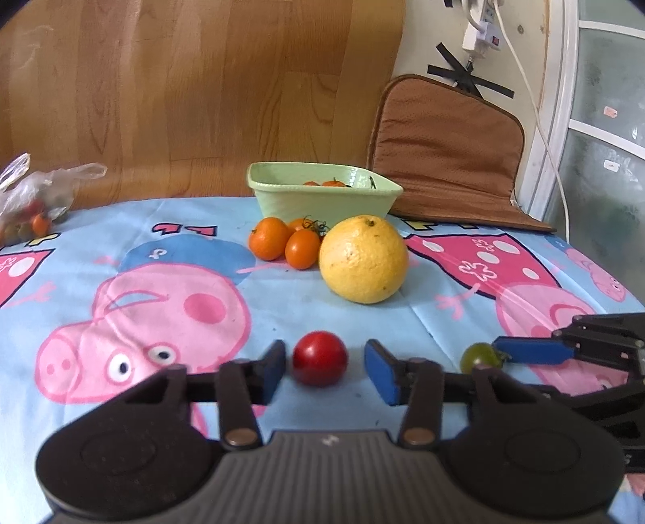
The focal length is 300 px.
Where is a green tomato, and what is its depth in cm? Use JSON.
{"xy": [480, 353], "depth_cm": 15.4}
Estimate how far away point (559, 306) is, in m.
0.241
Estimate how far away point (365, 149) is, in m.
0.476
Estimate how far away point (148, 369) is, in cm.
13.8
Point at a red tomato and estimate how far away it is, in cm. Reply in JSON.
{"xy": [319, 353], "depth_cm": 14.4}
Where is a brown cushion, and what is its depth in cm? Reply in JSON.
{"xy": [442, 142], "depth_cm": 47.7}
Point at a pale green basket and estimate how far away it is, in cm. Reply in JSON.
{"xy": [307, 202], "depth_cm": 28.8}
